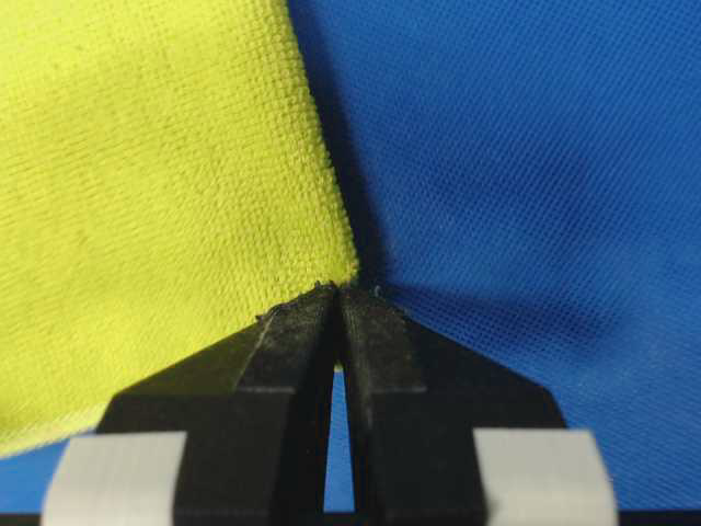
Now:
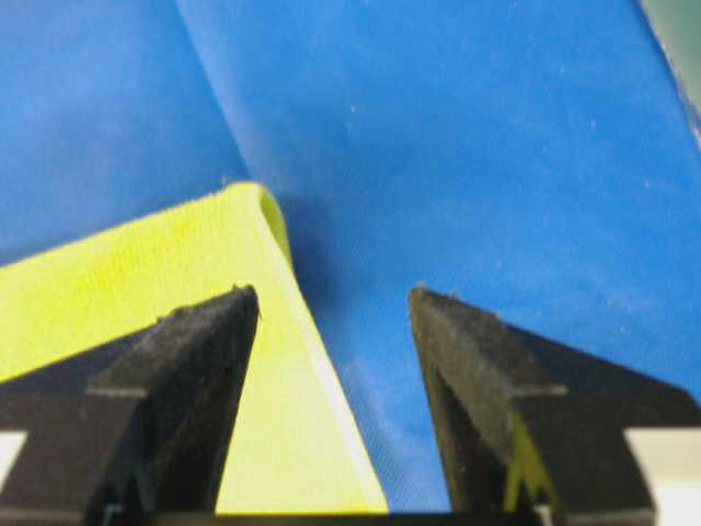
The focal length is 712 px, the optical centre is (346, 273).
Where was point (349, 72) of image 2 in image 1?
out of view
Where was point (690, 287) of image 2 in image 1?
out of view
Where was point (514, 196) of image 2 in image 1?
out of view
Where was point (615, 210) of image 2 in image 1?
out of view
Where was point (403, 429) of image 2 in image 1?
out of view
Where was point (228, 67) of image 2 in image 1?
out of view
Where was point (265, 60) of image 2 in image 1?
out of view
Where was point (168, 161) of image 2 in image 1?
out of view
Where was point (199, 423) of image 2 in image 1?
on the gripper
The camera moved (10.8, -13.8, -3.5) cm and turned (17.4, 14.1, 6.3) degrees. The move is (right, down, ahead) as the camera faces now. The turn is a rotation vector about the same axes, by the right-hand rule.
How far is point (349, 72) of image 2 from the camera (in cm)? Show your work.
Same point in image 1: out of view, so can't triangulate
Depth by eye ~ 28.3 cm
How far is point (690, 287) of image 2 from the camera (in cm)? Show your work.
Same point in image 1: out of view, so can't triangulate
Depth by eye ~ 27.6 cm
